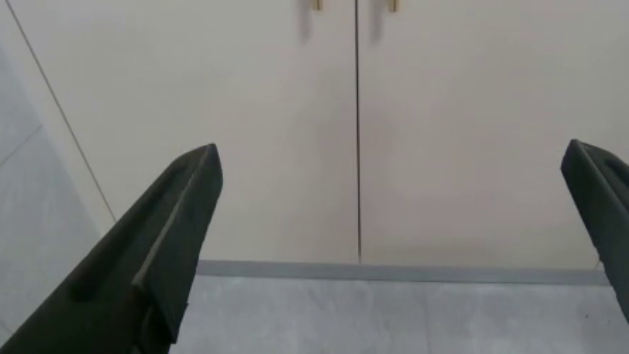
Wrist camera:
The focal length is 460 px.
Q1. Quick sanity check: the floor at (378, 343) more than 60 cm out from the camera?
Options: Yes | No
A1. Yes

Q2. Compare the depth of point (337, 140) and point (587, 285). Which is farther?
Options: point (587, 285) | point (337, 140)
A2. point (587, 285)

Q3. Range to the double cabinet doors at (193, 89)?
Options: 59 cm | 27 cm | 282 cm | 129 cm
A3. 59 cm

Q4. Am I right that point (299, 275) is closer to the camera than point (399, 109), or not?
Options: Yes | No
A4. No

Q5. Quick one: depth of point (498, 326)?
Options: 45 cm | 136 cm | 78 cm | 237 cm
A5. 78 cm

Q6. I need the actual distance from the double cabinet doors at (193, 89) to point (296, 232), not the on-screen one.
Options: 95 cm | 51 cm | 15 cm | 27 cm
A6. 27 cm

